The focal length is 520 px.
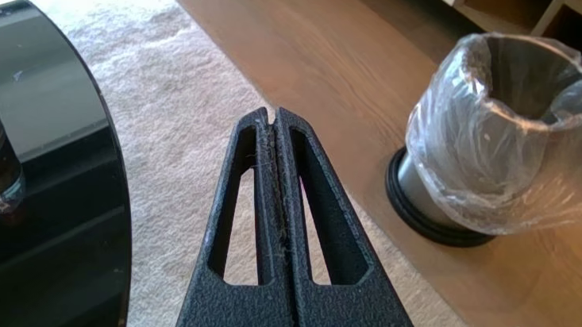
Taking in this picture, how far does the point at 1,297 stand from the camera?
351 mm

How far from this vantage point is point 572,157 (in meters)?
0.753

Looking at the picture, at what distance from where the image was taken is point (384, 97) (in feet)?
3.863

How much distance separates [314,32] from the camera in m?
1.281

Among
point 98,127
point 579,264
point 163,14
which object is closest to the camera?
point 98,127

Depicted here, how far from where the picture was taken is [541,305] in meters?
0.923

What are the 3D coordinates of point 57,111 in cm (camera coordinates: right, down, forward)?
(-21.2, -4.6, 44.8)

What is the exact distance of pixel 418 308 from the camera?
2.869ft

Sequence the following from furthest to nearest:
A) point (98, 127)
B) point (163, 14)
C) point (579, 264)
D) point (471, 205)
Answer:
point (163, 14) → point (579, 264) → point (471, 205) → point (98, 127)

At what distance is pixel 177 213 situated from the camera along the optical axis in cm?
90.2

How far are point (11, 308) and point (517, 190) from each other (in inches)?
26.80

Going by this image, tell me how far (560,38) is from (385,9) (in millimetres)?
424

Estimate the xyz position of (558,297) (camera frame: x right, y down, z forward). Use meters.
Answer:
(0.443, 0.225, 0.937)

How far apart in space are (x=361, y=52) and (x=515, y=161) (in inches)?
22.98

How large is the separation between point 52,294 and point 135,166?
607 mm

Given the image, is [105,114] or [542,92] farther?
[542,92]

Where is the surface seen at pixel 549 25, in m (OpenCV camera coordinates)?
(0.490, -0.266, 1.062)

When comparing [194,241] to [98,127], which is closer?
[98,127]

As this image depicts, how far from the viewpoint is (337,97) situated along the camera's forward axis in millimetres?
1156

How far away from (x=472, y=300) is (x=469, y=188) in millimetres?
214

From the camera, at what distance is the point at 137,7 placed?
1.225 meters

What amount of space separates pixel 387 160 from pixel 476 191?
276mm

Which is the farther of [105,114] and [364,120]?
[364,120]
